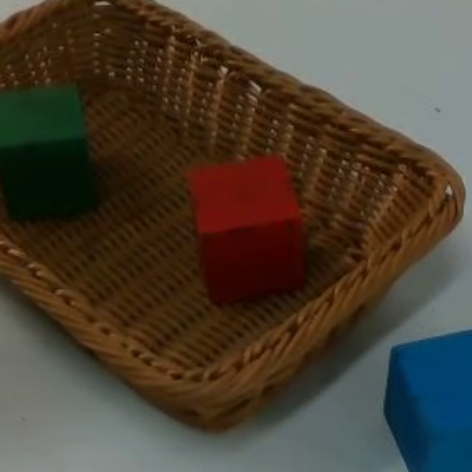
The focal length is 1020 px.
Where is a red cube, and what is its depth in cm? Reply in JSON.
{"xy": [250, 228], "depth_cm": 47.7}
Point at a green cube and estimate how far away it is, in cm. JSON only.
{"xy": [37, 124], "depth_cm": 53.4}
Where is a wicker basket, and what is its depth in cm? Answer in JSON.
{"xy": [179, 99], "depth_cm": 60.1}
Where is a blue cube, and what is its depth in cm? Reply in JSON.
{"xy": [466, 412], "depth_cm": 41.5}
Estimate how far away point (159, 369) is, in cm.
42.0
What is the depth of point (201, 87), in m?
0.585
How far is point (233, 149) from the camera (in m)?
0.582
